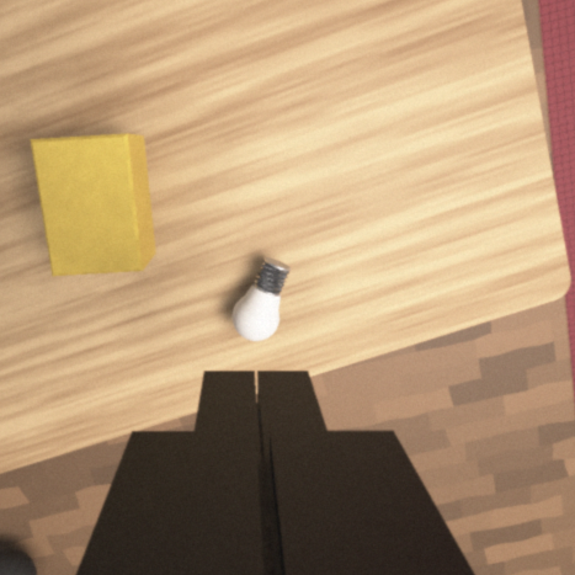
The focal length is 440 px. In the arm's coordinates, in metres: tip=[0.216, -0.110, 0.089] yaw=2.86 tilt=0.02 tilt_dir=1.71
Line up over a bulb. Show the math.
Bulb: at (261, 302)
Going straight down, the gripper lands at: (246, 277)
Gap right in the picture ~ 0.007 m
Gap up in the picture ~ -0.006 m
Picture right, in the arm's axes = (cos(yaw), sin(yaw)) = (cos(2.86), sin(2.86)) = (-0.961, 0.278)
Picture up, in the arm's axes = (-sin(yaw), cos(yaw)) = (-0.278, -0.961)
Move = gap right * picture right + gap up * picture up = 0.007 * (-0.961, 0.278) + (-0.006) * (-0.278, -0.961) = (-0.005, 0.008) m
Goal = tip + move = (0.216, -0.110) + (-0.005, 0.008) = (0.211, -0.102) m
Distance to move = sqrt((-0.005)**2 + 0.008**2) = 0.009 m
Lined up before the move (within 0.02 m)? 0.009 < 0.02, so yes
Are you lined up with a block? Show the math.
Block: at (95, 203)
Going straight down, the gripper lands at: (246, 277)
Gap right in the picture ~ -0.061 m
Gap up in the picture ~ 0.041 m
Picture right, in the arm's axes = (cos(yaw), sin(yaw)) = (cos(2.86), sin(2.86)) = (-0.961, 0.278)
Picture up, in the arm's axes = (-sin(yaw), cos(yaw)) = (-0.278, -0.961)
Move = gap right * picture right + gap up * picture up = -0.061 * (-0.961, 0.278) + 0.041 * (-0.278, -0.961) = (0.047, -0.056) m
Goal = tip + move = (0.216, -0.110) + (0.047, -0.056) = (0.263, -0.166) m
Distance to move = sqrt(0.047**2 + (-0.056)**2) = 0.073 m
Lined up (within 0.02 m)? 0.073 >= 0.02, so no
